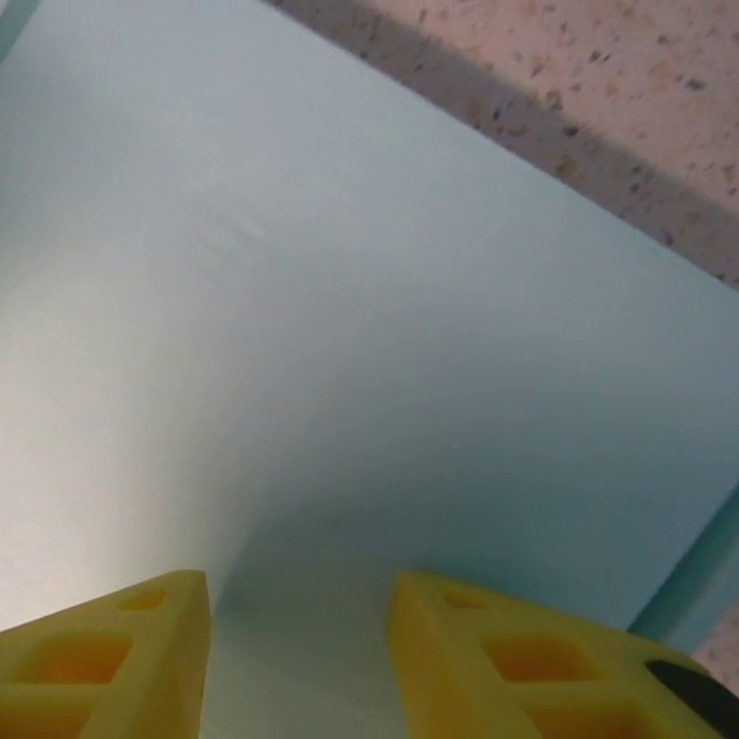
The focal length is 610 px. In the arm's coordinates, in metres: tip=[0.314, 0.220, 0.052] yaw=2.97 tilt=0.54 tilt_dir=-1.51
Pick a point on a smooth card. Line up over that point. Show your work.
Smooth card: at (307, 308)
Spot straight below the gripper: (306, 589)
Offset right in the picture ≈ 0.001 m
Offset up in the picture ≈ 0.046 m
Picture right, in the arm's axes = (cos(yaw), sin(yaw)) = (cos(2.97), sin(2.97)) = (-0.985, 0.171)
Picture up, in the arm's axes = (-sin(yaw), cos(yaw)) = (-0.171, -0.985)
Move = offset right × picture right + offset up × picture up = 0.001 × (-0.985, 0.171) + 0.046 × (-0.171, -0.985) = (-0.009, -0.045) m
New position = tip + move = (0.314, 0.220) + (-0.009, -0.045) = (0.305, 0.175) m
Distance to move = √((-0.009)² + (-0.045)²) = 0.046 m
Lined up already (within 0.02 m)? 0.046 ≥ 0.02, so no
